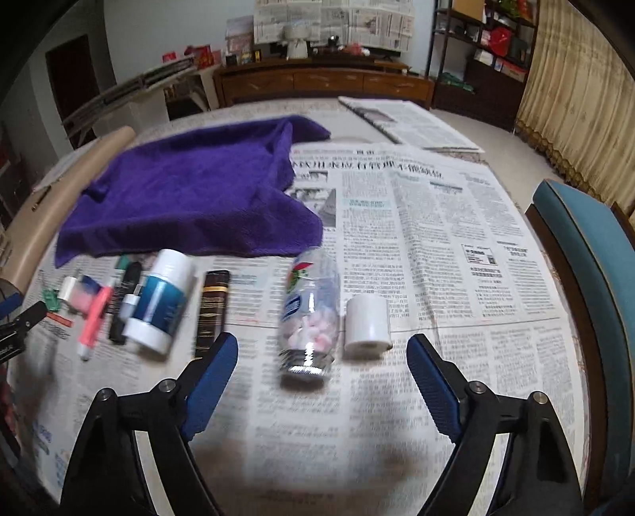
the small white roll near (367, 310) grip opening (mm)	27
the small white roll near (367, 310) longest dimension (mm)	37
